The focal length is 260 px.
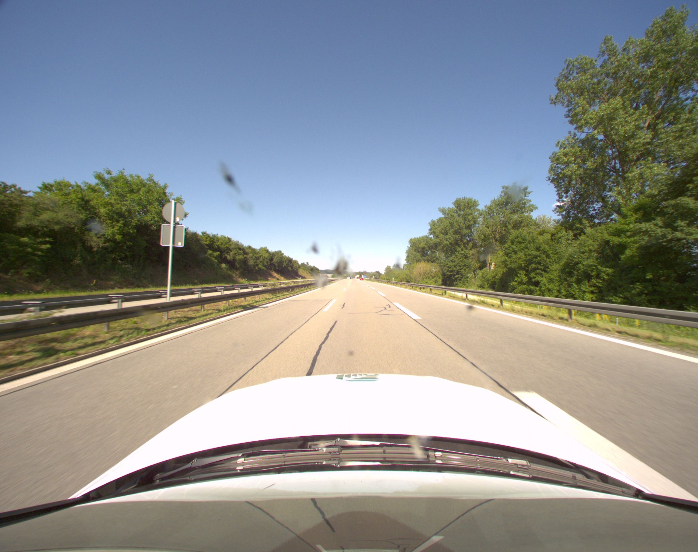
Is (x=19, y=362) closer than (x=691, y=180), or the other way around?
(x=19, y=362)

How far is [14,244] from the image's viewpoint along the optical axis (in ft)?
66.1

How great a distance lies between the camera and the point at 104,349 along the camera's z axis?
18.3 feet

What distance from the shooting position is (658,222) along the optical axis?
1697 cm

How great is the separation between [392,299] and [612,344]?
12.2m

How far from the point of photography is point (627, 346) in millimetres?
5535

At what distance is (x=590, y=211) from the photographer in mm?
34532

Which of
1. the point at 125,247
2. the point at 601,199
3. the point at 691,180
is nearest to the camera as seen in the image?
the point at 691,180

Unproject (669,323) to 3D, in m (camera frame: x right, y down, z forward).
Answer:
(6.83, 1.04, 5.65)

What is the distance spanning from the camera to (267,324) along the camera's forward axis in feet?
28.4

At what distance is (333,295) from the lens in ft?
72.4

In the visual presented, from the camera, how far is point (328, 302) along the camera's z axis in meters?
16.1

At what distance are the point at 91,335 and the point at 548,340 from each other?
10.8 m

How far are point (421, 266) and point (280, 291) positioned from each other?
174 feet

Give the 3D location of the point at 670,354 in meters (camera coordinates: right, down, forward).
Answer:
(6.22, 1.56, 5.13)

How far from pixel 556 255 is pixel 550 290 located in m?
4.70

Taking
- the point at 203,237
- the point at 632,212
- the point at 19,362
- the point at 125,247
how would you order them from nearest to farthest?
the point at 19,362 → the point at 632,212 → the point at 125,247 → the point at 203,237

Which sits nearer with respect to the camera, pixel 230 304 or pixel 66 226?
pixel 230 304

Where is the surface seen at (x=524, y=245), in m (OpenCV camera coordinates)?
(25.09, -4.12, 38.38)

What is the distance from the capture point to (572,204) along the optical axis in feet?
119

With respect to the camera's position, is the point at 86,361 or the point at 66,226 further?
the point at 66,226

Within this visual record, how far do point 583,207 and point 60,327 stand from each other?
48067 mm

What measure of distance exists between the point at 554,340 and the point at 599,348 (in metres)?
0.77
